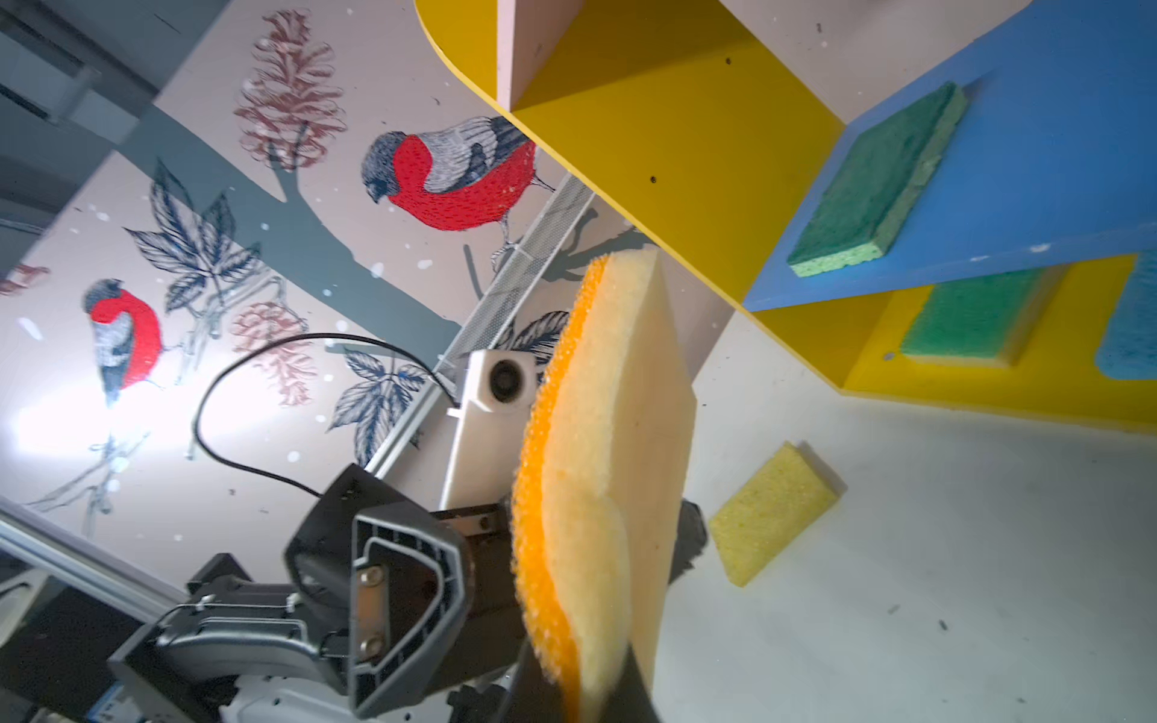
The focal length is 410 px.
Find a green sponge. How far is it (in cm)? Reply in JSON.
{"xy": [886, 172], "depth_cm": 25.5}
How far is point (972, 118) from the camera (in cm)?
24.5
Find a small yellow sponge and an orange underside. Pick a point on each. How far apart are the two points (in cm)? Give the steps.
Small yellow sponge: pixel (785, 498), depth ≈ 37.5 cm
Orange underside: pixel (548, 628), depth ≈ 6.9 cm
Offset across the image ≈ 21.3 cm
Depth offset = 37.5 − 6.9 = 30.6 cm
Total distance = √(offset across the image² + depth offset²) = √(21.3² + 30.6²) = 37.3 cm
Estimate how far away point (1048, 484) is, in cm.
23.6
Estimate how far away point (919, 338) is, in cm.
32.6
